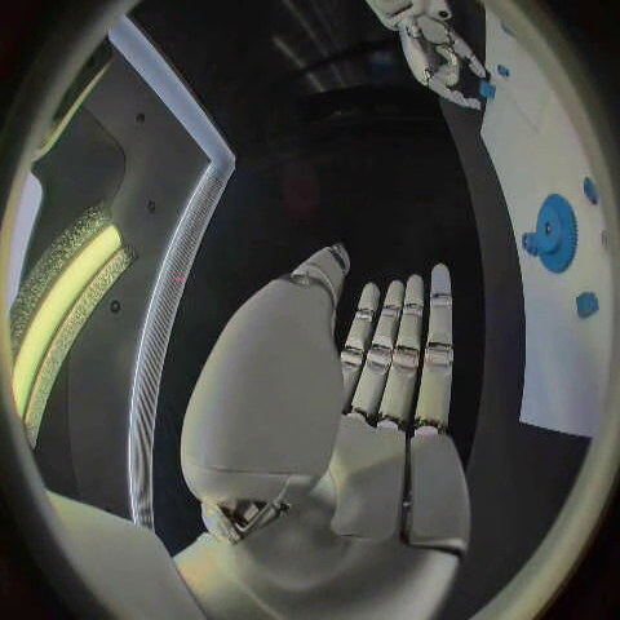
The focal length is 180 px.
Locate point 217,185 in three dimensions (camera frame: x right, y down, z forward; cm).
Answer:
(-91.9, -96.8, 138.4)

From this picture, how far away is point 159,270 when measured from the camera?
1.067m

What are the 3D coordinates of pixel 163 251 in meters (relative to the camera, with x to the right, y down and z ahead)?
(-1.212, -0.384, 1.082)

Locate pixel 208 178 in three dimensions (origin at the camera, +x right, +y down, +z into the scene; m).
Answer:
(-1.003, -1.015, 1.330)

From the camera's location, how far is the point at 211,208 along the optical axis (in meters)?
1.349

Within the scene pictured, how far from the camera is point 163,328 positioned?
3.489 feet

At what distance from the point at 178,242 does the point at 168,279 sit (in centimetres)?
26.7

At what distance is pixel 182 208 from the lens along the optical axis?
3.927ft

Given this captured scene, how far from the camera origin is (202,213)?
1297 mm

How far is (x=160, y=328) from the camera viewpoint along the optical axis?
104.9 centimetres

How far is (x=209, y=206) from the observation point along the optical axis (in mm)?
1345

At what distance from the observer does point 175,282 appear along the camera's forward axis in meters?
1.144

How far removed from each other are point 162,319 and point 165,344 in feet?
0.512

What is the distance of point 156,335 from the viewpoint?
102.4cm
